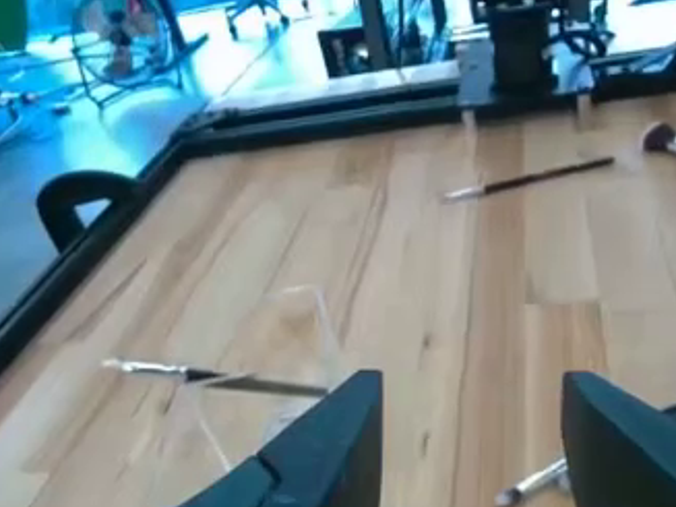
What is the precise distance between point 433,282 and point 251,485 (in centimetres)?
38.1

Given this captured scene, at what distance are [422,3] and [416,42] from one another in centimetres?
29.4

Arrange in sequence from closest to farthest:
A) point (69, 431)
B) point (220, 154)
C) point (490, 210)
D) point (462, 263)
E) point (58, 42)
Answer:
point (69, 431) → point (462, 263) → point (490, 210) → point (220, 154) → point (58, 42)

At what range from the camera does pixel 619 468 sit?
0.258 feet

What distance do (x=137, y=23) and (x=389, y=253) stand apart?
13.082ft

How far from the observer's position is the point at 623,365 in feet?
1.097

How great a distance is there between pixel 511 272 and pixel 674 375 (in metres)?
0.132

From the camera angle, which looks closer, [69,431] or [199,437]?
[199,437]

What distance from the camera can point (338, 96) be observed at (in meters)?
0.748

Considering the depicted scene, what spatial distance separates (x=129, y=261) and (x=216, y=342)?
0.537 feet

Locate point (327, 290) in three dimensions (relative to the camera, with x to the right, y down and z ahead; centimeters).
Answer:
(-0.6, 2.6, 46.5)

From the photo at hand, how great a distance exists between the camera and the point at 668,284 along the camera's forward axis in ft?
1.233

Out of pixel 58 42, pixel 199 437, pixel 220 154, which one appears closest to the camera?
pixel 199 437

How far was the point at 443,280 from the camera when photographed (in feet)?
1.446

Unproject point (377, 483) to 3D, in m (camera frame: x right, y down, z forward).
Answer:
(0.006, 0.033, 0.094)

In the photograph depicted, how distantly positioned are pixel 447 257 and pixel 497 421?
0.509 ft

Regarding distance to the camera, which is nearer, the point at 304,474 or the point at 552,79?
the point at 304,474

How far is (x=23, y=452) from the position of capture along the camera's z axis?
0.410m

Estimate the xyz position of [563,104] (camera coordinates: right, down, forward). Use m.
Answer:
(0.209, -0.137, 0.605)

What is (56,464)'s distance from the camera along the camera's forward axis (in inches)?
15.48

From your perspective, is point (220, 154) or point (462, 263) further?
point (220, 154)

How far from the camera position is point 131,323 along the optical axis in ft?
1.625

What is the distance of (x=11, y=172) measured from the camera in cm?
346.3
